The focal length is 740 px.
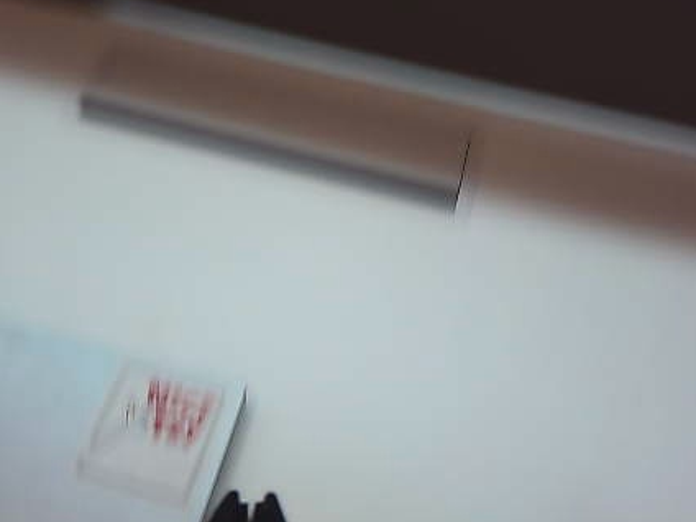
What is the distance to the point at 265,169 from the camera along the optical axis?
66.0cm

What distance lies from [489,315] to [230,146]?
274mm

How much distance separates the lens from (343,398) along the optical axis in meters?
0.55

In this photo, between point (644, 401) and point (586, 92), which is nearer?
point (644, 401)

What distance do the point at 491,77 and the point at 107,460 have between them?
0.47m

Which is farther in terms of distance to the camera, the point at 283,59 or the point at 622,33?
the point at 283,59

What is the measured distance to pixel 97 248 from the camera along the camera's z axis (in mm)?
606

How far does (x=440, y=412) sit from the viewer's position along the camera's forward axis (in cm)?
55.1

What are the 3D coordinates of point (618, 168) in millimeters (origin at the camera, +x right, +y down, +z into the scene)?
(245, -85, 688)

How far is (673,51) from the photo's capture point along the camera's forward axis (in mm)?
629

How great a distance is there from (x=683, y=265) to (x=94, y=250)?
488 millimetres

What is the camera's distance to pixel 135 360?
0.54m

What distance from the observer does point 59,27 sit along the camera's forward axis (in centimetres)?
73.8

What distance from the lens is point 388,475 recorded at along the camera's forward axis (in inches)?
20.62

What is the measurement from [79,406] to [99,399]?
1.3cm

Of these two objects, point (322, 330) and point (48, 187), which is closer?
point (322, 330)

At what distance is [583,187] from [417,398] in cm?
25.8

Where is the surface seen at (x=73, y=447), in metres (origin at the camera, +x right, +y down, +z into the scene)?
(-0.184, 0.124, 0.500)

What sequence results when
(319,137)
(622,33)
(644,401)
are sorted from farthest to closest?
1. (319,137)
2. (622,33)
3. (644,401)

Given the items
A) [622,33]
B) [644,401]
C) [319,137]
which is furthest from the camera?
[319,137]

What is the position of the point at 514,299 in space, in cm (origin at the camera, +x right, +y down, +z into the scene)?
(13.4, 3.1, 60.6)

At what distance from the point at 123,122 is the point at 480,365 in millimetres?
385

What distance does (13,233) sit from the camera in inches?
23.94
